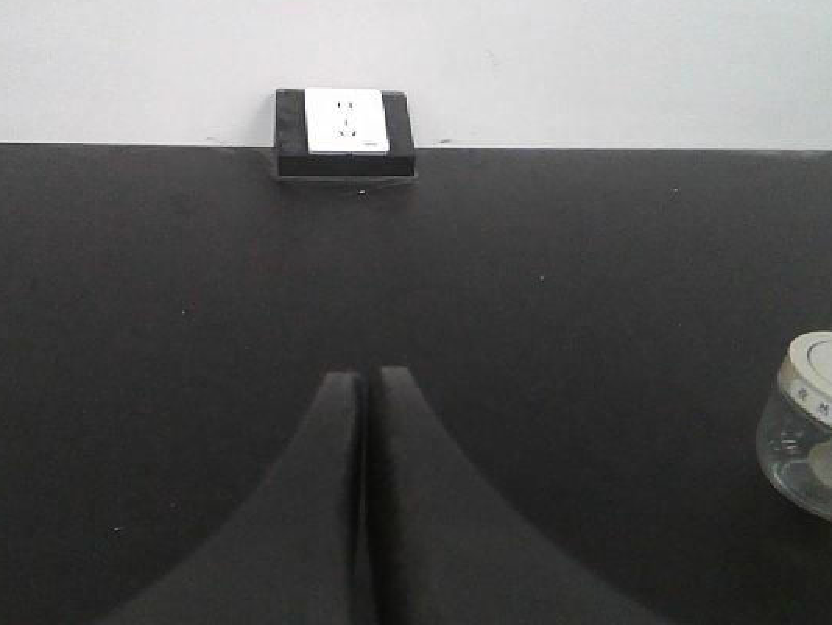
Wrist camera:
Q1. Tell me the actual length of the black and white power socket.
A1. Estimated 145 mm.

